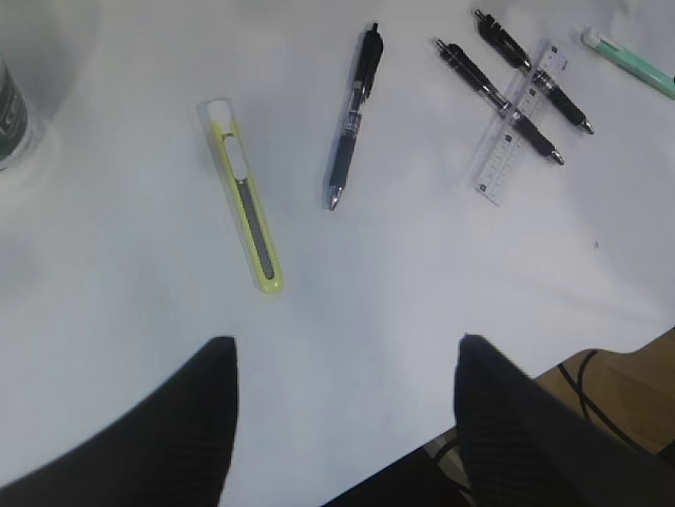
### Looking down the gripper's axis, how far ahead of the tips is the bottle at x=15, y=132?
16 centimetres

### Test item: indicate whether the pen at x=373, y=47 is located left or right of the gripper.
right

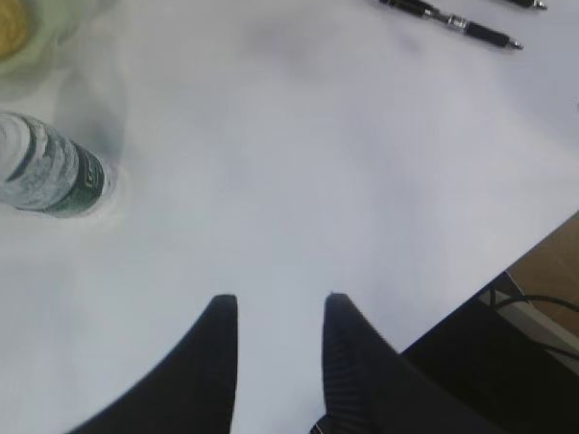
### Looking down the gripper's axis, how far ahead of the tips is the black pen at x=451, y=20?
37 centimetres

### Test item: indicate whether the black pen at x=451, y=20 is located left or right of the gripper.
right

